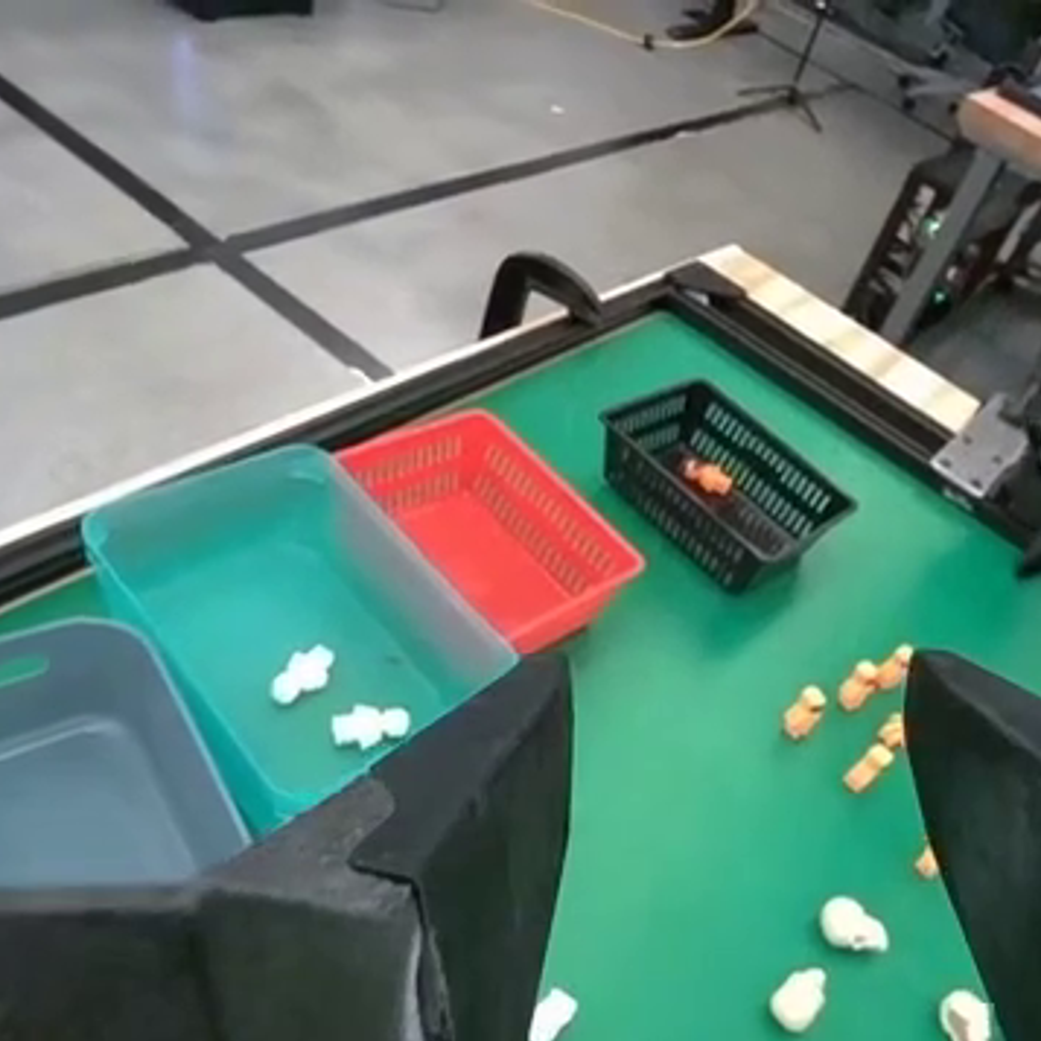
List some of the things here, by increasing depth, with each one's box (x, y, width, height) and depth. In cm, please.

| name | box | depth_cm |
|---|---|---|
| white toy figure | [770, 968, 55, 67] | 42.7 |
| white toy figure | [330, 706, 55, 43] | 46.2 |
| white toy figure | [819, 895, 70, 59] | 46.3 |
| teal plastic bin | [82, 446, 434, 388] | 50.7 |
| orange toy figure | [784, 685, 44, 56] | 55.0 |
| orange toy figure | [840, 662, 38, 49] | 58.1 |
| red plastic basket | [338, 411, 306, 242] | 59.4 |
| orange toy figure | [682, 458, 50, 38] | 68.0 |
| black plastic basket | [601, 382, 253, 210] | 68.2 |

